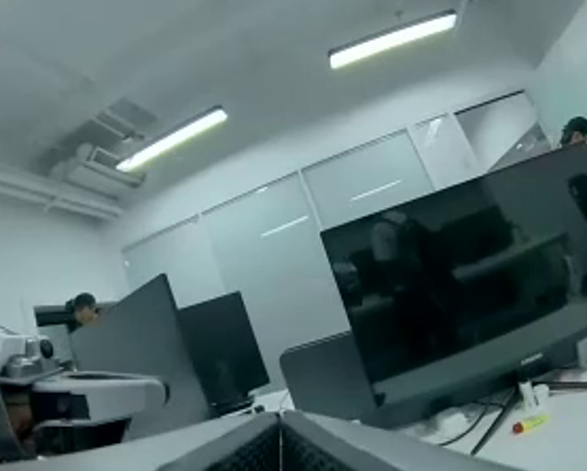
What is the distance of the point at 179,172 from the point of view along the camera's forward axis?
11.819 feet

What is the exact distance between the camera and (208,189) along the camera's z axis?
137.24 inches

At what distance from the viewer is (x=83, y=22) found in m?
2.034

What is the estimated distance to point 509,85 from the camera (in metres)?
2.911

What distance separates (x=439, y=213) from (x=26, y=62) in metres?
3.224

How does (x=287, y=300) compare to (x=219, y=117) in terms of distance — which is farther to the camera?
(x=287, y=300)

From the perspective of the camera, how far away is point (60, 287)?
2.837m

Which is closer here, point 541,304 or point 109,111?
point 541,304

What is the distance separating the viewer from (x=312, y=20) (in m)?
2.946

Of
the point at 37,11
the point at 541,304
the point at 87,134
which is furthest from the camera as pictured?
the point at 87,134

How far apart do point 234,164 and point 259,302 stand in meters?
1.522

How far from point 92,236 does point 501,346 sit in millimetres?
4223

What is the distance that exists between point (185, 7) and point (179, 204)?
6.689ft

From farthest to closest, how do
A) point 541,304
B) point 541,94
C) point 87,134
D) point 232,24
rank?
point 87,134
point 541,94
point 232,24
point 541,304

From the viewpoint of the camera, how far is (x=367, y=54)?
2.529 meters

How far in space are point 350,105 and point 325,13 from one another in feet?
3.193

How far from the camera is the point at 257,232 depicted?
3.298 meters

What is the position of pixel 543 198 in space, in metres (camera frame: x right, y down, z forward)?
(0.483, -0.077, 0.532)

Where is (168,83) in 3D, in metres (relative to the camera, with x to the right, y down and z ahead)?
(-1.326, -1.641, 3.139)

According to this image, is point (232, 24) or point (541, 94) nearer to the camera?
point (232, 24)

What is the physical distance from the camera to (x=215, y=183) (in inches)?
137.07

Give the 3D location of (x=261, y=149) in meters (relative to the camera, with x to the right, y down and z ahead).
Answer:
(-0.341, -0.935, 3.409)

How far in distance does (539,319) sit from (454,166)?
283.0cm
